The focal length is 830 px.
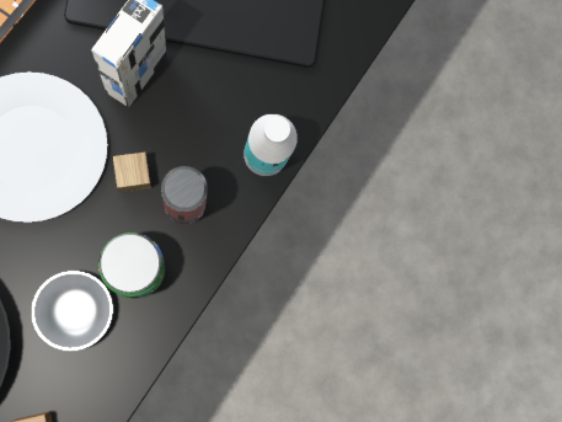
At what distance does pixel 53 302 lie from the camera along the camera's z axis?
1.046 metres

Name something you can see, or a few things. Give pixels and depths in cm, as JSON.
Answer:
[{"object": "can", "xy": [185, 195], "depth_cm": 95.4}, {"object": "box", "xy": [132, 48], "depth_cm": 93.2}, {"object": "cube", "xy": [132, 172], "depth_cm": 104.4}]

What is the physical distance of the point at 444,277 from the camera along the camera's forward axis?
1.811 metres

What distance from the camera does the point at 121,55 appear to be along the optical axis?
36.44 inches

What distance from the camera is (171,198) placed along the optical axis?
952mm

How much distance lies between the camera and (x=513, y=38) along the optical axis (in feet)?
6.258
